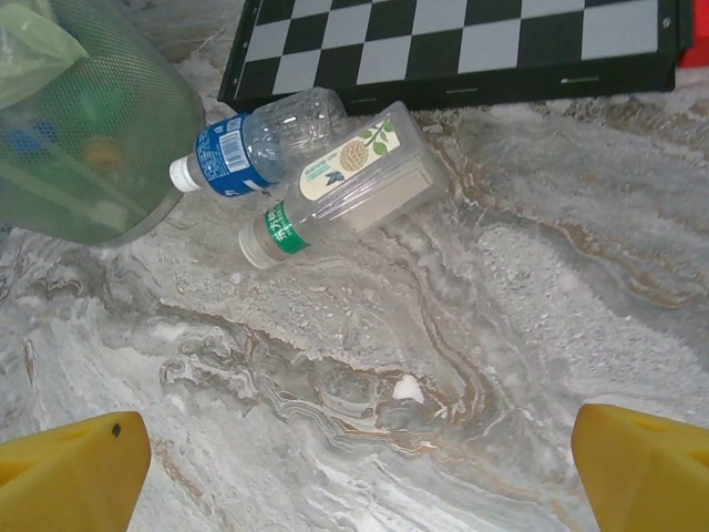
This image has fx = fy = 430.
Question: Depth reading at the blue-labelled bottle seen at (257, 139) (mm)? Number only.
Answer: 336

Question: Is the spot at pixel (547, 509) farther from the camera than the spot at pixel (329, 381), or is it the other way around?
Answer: spot at pixel (329, 381)

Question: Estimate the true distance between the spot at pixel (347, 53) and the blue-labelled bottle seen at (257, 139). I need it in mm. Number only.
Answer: 103

